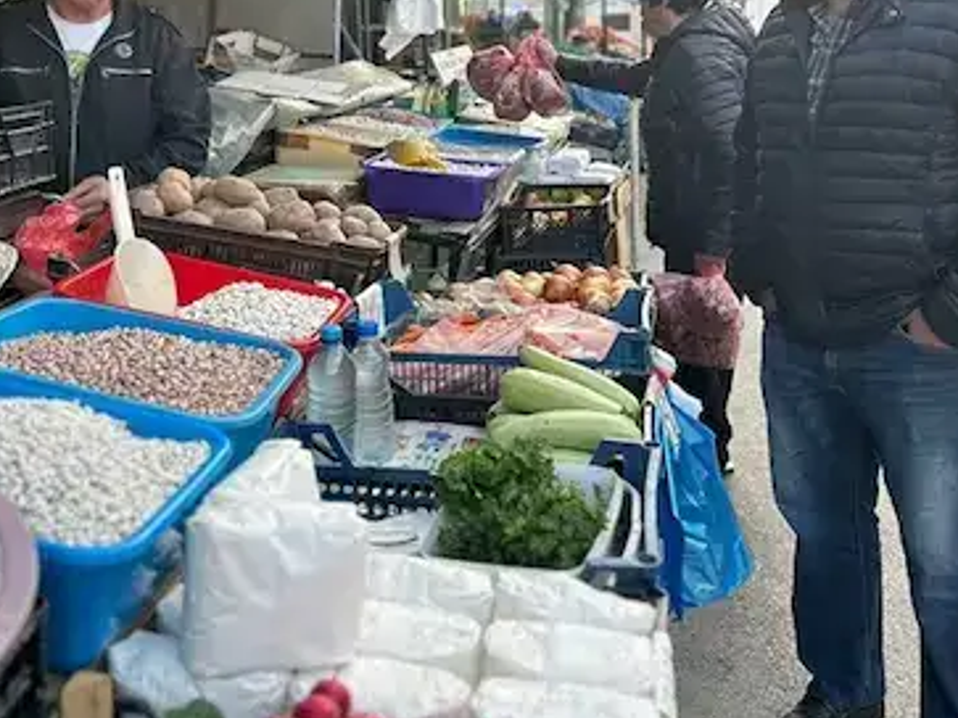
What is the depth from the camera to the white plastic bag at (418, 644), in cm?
179.9
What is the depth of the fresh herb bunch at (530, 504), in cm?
218.6
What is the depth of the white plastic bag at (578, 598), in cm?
191.0
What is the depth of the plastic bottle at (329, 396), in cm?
264.1
